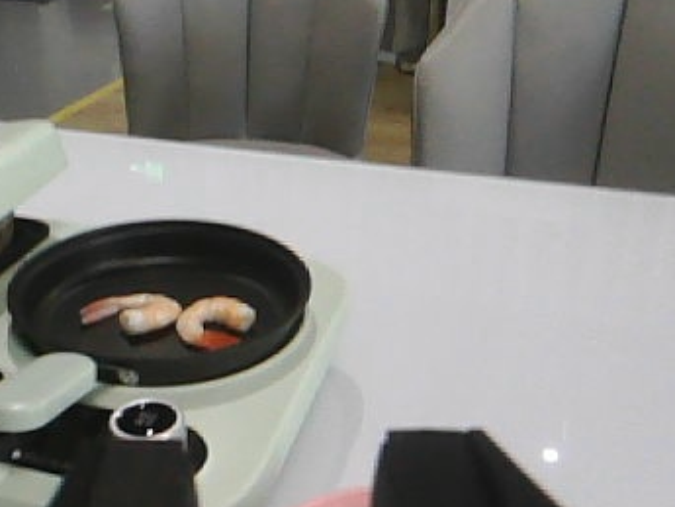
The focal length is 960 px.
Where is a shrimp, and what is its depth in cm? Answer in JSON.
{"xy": [225, 312], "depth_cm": 52.1}
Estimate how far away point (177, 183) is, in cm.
87.2
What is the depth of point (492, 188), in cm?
86.5
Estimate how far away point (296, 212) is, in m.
0.815
